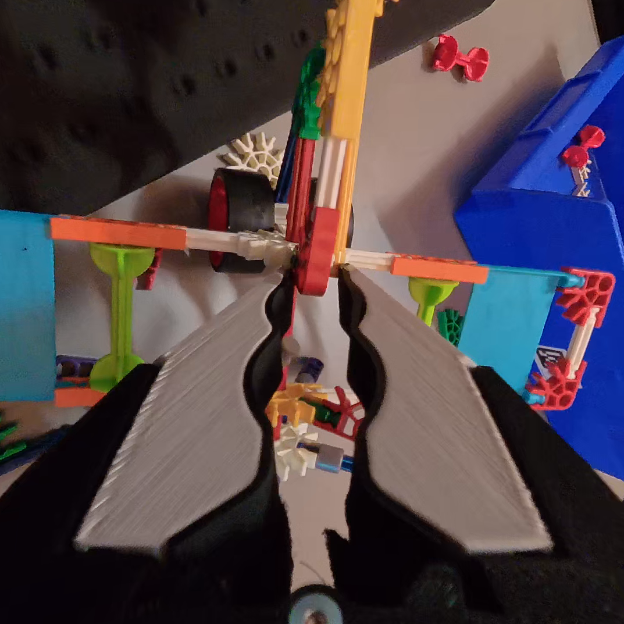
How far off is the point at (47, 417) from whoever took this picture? ~18.5 cm
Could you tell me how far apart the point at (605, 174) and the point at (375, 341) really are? ~41.8 cm
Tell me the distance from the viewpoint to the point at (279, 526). ~24.4 cm
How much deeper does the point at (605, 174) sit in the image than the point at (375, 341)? ~31.2 cm
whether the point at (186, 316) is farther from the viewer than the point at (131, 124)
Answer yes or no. yes
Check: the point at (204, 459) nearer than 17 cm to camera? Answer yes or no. yes
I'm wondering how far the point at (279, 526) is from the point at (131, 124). ~20.1 cm
